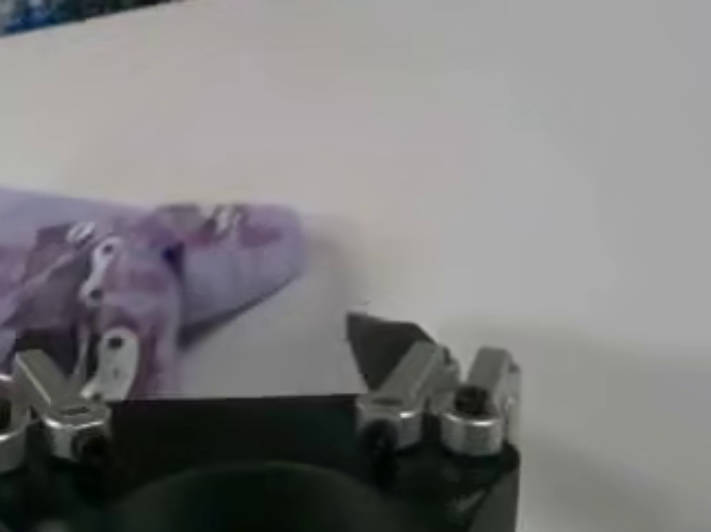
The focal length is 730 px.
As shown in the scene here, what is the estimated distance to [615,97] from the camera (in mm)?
362

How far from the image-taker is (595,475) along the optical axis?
23.0 centimetres

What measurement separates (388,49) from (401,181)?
13.0 centimetres

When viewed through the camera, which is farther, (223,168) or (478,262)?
(223,168)

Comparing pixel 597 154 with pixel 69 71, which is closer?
pixel 597 154

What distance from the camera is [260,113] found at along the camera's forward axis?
16.58 inches

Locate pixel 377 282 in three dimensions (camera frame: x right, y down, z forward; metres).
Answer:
(0.008, 0.006, 0.305)

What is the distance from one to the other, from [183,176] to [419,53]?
0.16 m

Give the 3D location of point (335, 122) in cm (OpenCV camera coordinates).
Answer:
(-1.2, -7.8, 39.7)

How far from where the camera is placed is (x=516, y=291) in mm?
287

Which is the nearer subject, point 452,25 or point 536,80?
point 536,80

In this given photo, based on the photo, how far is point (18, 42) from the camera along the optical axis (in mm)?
596

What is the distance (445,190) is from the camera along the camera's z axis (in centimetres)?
33.8

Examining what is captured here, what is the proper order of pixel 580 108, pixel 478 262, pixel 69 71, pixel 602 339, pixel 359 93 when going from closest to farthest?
pixel 602 339 → pixel 478 262 → pixel 580 108 → pixel 359 93 → pixel 69 71

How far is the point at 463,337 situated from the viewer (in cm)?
27.6

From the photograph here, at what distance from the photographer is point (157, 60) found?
1.659 feet

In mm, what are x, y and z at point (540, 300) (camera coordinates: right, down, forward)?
(66, 12, 283)

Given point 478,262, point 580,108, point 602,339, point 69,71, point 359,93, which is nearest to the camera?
point 602,339

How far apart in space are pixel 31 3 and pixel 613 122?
4.801 ft

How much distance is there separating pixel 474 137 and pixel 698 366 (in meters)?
0.15

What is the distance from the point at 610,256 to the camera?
0.957 feet

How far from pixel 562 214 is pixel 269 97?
196 millimetres

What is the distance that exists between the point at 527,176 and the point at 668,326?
0.10m
